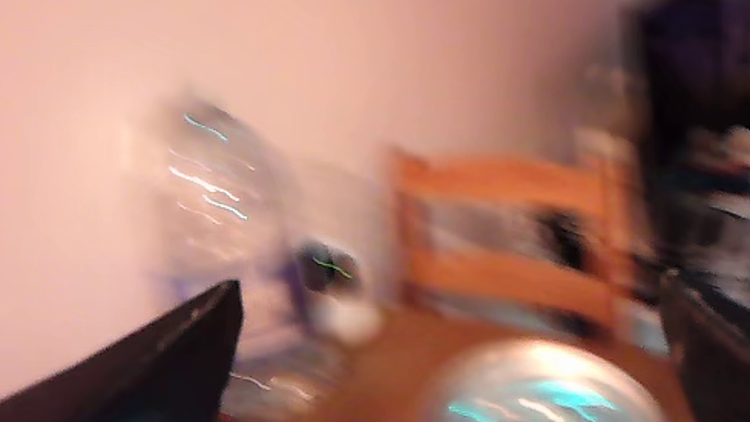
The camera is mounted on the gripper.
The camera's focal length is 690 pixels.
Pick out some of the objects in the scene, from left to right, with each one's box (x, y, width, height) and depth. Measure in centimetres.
1. clear plastic water jug: [156, 98, 174, 319], 68.4 cm
2. white round object: [314, 295, 68, 50], 84.7 cm
3. wooden chair: [393, 152, 237, 181], 83.0 cm

